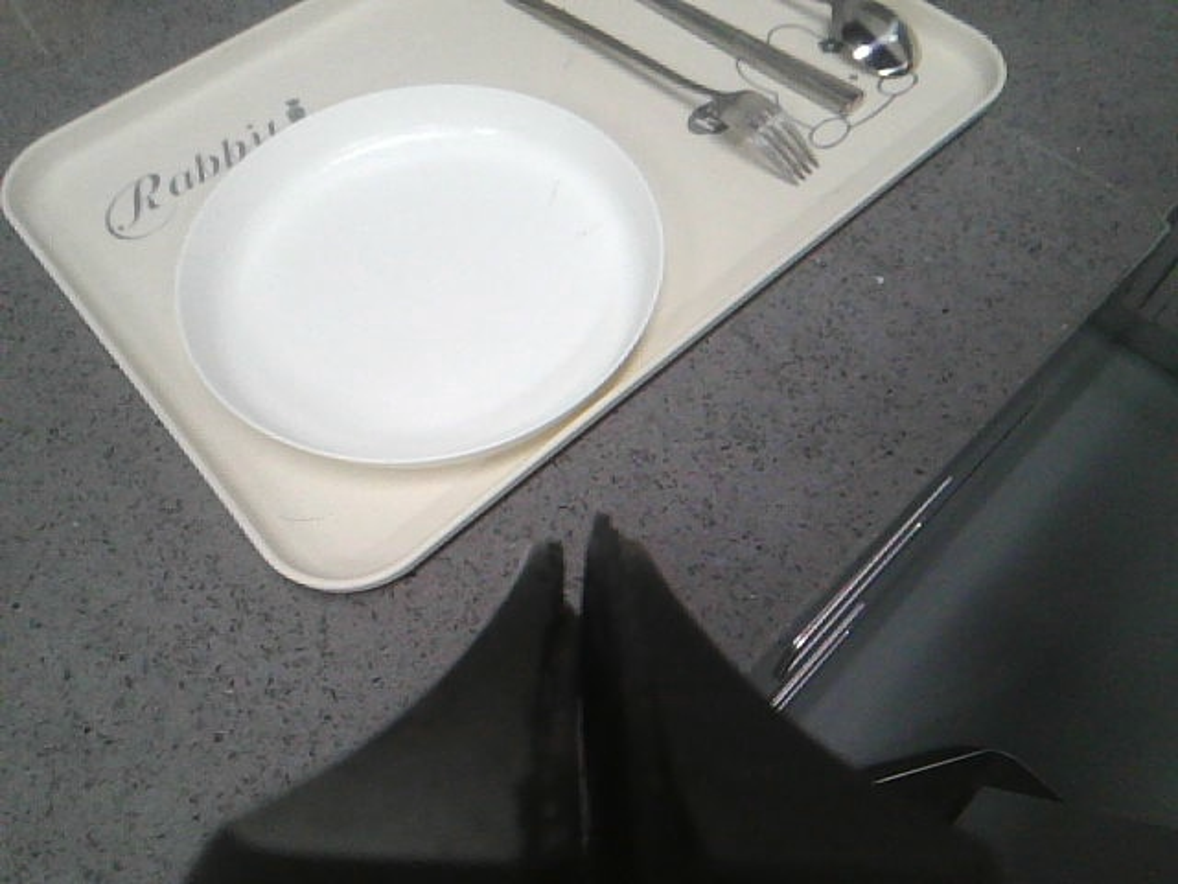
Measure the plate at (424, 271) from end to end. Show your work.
Actual size ≈ 18.3 cm
Opposite edges: (178, 315), (661, 235)
Size in pixels = √((661 − 178)² + (315 − 235)²) = 490 px
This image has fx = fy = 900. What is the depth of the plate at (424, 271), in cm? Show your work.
Distance = focal length × actual size ÷ size in pixels = 900 × 18.3 ÷ 490 = 33.6 cm
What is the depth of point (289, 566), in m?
0.29
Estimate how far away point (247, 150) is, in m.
0.41
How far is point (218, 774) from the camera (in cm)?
26.8
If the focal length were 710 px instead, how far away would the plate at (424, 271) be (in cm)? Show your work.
Distance = focal length × actual size ÷ size in pixels = 710 × 18.3 ÷ 490 = 26.5 cm
